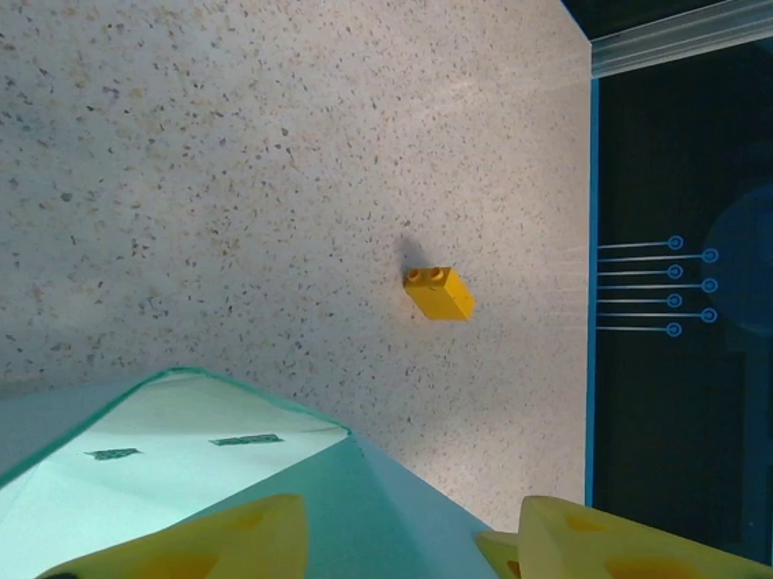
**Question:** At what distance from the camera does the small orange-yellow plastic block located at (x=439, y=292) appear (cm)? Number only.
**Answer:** 33.3

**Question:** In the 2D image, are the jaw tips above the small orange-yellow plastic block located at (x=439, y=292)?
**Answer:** no

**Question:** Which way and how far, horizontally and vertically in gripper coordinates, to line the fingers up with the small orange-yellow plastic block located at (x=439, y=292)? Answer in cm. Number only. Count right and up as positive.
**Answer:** (1.6, -6.0)

